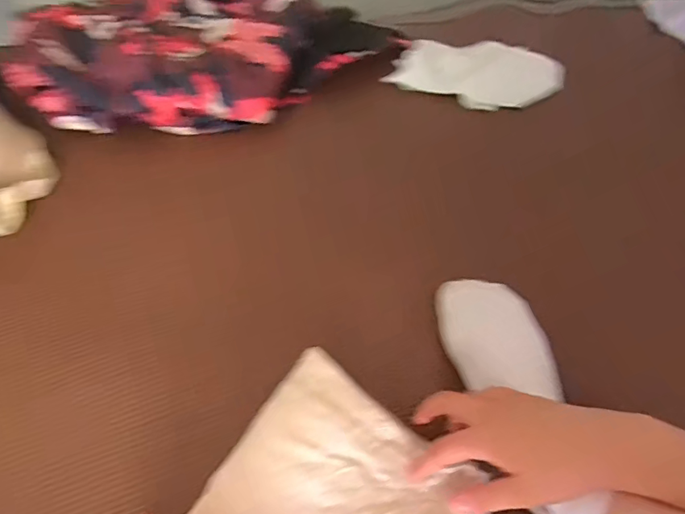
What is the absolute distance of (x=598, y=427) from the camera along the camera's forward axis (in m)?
0.30

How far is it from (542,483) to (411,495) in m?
0.10

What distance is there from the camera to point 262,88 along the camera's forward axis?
57.4cm

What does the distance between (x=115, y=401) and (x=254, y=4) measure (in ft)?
2.08

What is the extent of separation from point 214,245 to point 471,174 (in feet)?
1.42

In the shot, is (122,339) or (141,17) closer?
(141,17)

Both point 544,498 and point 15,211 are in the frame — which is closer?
point 544,498

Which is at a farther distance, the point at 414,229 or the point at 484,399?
the point at 414,229

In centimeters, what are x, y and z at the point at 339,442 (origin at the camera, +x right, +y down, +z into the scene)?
(-0.3, 15.2, 37.2)

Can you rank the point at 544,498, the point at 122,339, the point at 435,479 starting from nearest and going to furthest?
the point at 544,498, the point at 435,479, the point at 122,339

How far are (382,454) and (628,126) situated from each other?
85.0 cm

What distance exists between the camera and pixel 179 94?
0.55m

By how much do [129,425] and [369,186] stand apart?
19.72 inches

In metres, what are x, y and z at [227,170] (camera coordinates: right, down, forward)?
(-0.193, -0.145, 0.762)

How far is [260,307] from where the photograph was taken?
0.76 m

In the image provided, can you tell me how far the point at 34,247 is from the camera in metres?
0.66

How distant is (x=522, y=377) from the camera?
0.43m

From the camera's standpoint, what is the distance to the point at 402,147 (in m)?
0.66

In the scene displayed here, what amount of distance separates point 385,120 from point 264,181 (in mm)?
227

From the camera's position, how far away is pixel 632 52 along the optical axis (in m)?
0.82

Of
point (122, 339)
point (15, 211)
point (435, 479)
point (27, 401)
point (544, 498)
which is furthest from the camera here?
point (122, 339)

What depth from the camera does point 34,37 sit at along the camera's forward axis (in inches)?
22.43

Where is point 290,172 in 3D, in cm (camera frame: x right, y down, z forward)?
(-8.6, -13.9, 75.1)
